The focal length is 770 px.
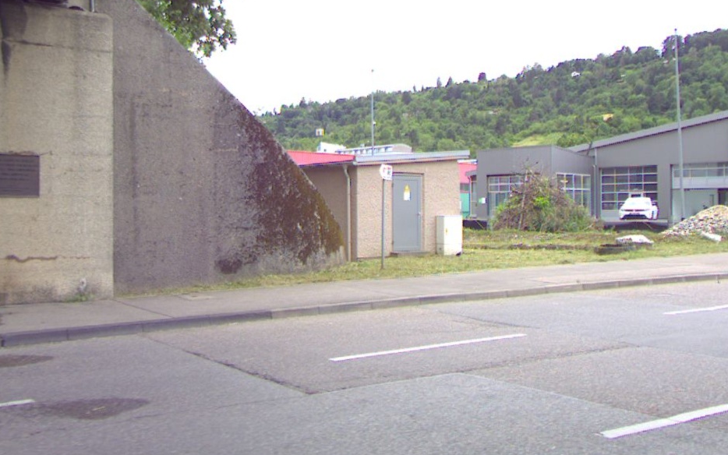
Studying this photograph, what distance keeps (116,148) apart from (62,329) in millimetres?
4372

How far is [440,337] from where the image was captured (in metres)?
8.68

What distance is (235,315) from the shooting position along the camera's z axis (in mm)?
10270

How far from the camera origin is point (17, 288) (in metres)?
10.7

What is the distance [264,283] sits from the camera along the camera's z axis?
502 inches

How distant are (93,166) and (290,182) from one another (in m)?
4.84

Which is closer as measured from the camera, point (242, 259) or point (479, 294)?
point (479, 294)

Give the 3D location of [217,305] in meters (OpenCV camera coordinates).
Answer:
(-2.04, 1.05, 10.46)

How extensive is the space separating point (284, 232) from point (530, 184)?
22.6 metres

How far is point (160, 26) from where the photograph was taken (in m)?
13.3

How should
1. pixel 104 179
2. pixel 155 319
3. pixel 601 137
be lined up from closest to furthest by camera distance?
pixel 155 319
pixel 104 179
pixel 601 137

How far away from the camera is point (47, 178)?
35.8 feet

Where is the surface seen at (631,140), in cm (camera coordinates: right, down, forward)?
(2072, -672, 6539)

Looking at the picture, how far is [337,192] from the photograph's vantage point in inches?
882

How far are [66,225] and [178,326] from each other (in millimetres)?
3184

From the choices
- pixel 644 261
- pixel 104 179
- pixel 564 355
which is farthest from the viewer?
pixel 644 261

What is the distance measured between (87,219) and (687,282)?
10987mm

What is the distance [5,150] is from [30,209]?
911 millimetres

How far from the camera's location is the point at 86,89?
11.3m

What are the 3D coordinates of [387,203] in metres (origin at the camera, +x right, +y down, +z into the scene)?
(0.61, -0.67, 22.95)

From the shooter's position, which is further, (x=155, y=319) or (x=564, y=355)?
(x=155, y=319)

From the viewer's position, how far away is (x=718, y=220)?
108ft

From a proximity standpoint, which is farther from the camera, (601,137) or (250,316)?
(601,137)
